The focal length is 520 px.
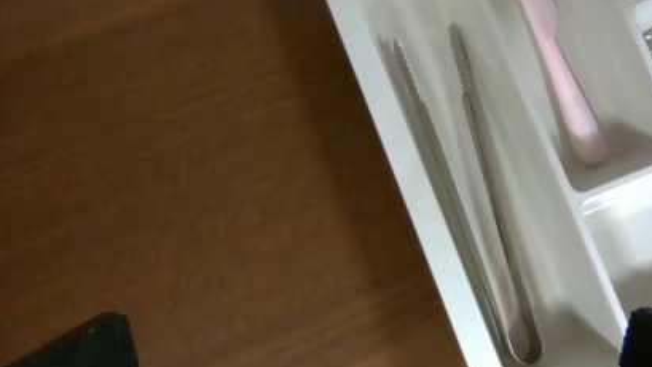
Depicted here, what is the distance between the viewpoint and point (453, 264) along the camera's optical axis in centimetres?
29.6

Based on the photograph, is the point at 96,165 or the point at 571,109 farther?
the point at 96,165

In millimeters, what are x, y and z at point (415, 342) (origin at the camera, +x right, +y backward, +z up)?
(59, -342, -104)

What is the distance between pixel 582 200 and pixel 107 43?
33.5 cm

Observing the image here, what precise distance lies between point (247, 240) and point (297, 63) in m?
0.127

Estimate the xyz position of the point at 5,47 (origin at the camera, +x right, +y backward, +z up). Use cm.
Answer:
(-22.4, -38.3, 9.7)

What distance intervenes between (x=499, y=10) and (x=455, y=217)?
0.153 metres

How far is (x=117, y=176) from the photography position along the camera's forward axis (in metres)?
0.368

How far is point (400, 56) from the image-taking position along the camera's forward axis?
0.355 m

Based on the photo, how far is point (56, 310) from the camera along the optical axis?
1.189ft

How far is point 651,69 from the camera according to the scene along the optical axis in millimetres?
299

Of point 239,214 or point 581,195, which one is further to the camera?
point 239,214

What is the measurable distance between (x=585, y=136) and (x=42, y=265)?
1.232ft

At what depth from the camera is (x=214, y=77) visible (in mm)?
370

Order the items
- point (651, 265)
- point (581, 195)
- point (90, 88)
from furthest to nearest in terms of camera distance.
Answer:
point (90, 88)
point (651, 265)
point (581, 195)

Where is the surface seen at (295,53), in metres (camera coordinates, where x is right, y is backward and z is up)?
(-0.021, -0.367, 0.092)

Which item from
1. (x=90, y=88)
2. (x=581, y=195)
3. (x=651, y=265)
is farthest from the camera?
(x=90, y=88)

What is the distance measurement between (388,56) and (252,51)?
0.096m

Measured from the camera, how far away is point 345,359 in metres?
0.345

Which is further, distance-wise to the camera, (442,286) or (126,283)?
(126,283)

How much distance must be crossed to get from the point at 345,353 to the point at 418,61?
0.667ft

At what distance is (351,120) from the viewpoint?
35.9cm

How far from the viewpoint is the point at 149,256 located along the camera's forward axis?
1.185 feet
